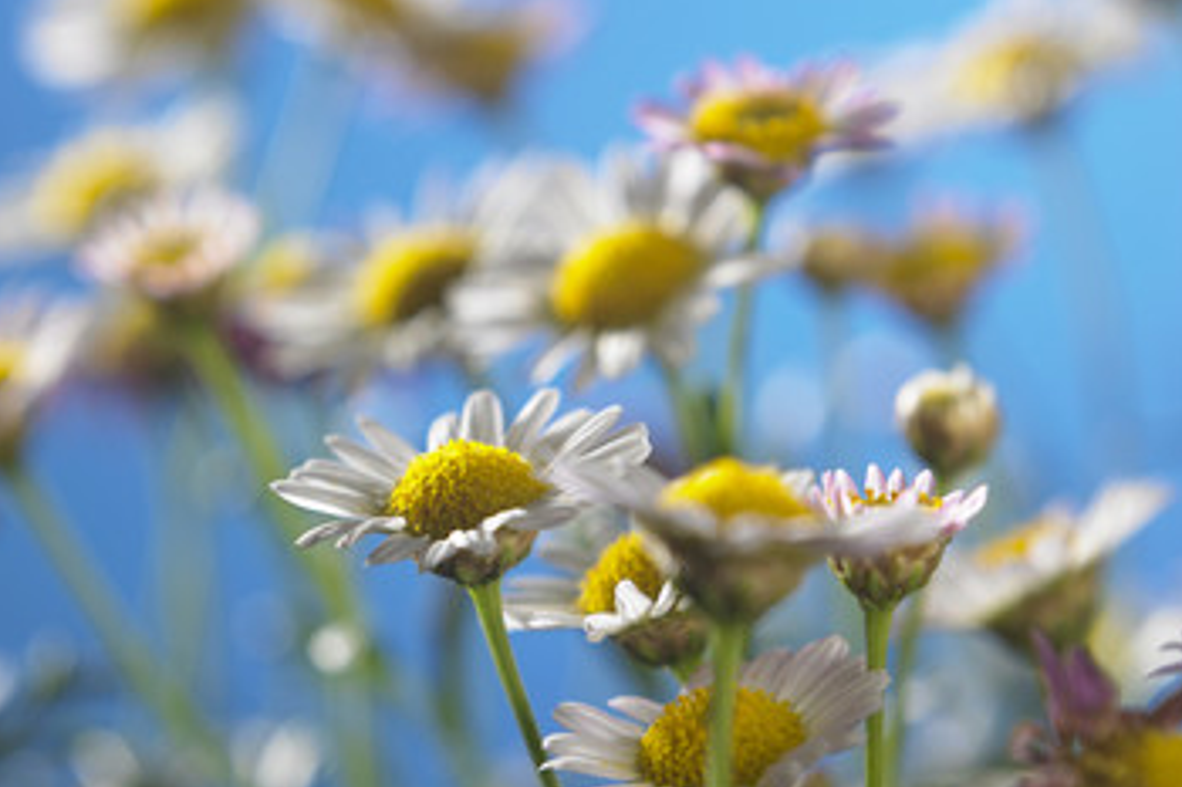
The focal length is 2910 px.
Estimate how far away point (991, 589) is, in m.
0.227
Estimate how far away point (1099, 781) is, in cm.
17.3
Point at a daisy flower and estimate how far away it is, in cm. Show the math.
Location: (464, 484)
Edge pixels: (278, 494), (646, 447)
Apparent size = √((646 − 278)² + (494 − 447)²) = 371 px
True size ≈ 2.4 cm
Distance = focal length × true size ÷ apparent size = 2910 × 2.4 ÷ 371 = 18.8 cm
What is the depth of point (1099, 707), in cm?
17.6
